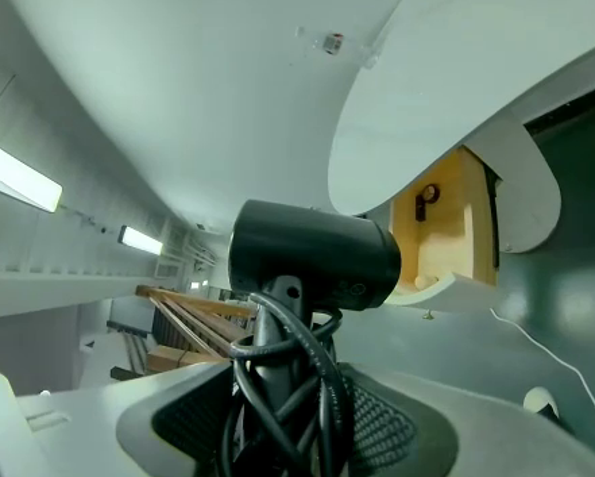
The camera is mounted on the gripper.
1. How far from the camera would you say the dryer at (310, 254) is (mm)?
I'd say 125 millimetres.
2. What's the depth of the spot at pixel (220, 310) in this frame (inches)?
Its depth is about 107.8 inches.
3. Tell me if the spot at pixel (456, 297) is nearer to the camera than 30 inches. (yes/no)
yes
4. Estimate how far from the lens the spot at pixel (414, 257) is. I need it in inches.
19.7 inches or so.
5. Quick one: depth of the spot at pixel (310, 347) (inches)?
I'd say 3.7 inches.
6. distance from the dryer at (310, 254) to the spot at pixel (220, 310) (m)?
About 3.029 metres, straight-line.
